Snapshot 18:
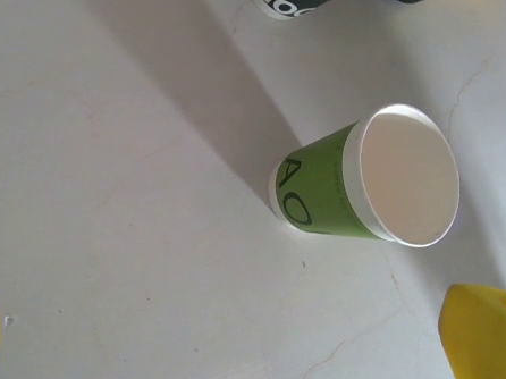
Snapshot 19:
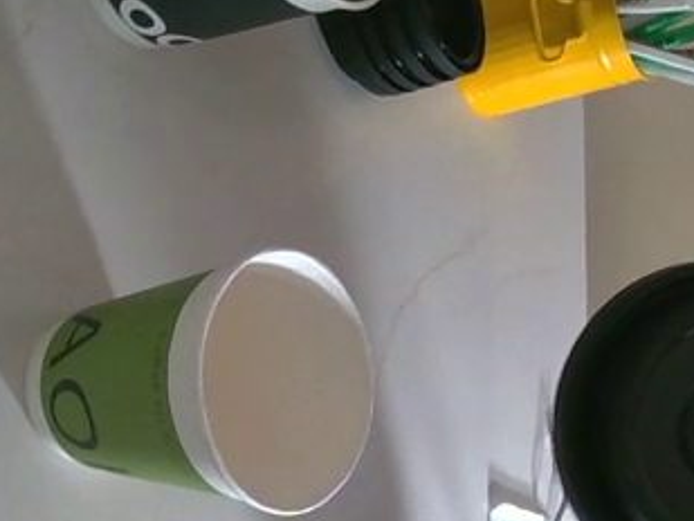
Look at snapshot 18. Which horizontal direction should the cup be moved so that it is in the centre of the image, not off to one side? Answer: Left.
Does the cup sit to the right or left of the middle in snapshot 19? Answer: Left.
